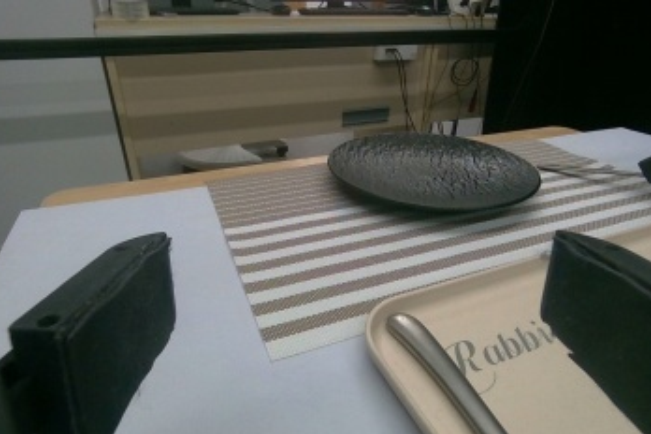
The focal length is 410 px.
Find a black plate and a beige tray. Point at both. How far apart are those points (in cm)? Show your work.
Black plate: pixel (423, 171), depth ≈ 42.8 cm
Beige tray: pixel (550, 406), depth ≈ 18.9 cm
Difference in the image plane ≈ 14.1 cm
Depth difference = 42.8 - 18.9 = 23.9 cm
Straight-line distance = sqrt(difference in the image plane^2 + depth difference^2) = sqrt(14.1^2 + 23.9^2) = 27.7 cm
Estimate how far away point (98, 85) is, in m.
1.202
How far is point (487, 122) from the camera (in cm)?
154.0
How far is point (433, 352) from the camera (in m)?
0.210
